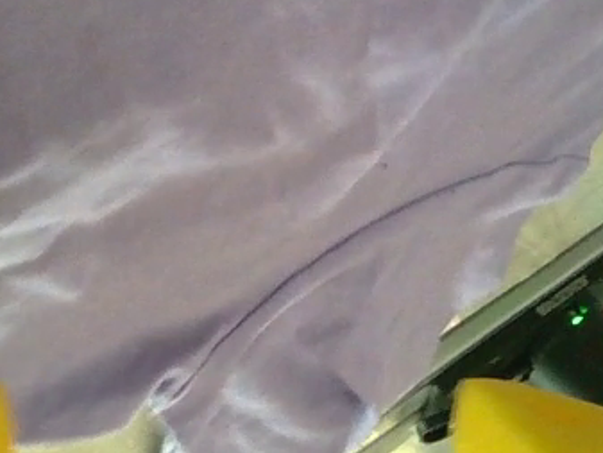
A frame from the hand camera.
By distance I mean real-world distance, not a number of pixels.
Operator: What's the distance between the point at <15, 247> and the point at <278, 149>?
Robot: roughly 6.4 centimeters
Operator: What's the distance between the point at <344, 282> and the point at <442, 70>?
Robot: roughly 7.8 centimeters
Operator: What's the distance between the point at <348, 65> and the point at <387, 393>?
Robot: roughly 18.1 centimeters
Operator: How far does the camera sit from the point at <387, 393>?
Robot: roughly 30.6 centimeters
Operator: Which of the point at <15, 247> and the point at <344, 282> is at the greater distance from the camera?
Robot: the point at <344, 282>
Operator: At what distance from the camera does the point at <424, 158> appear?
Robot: roughly 21.6 centimeters
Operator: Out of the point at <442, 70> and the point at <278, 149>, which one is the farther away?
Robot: the point at <442, 70>
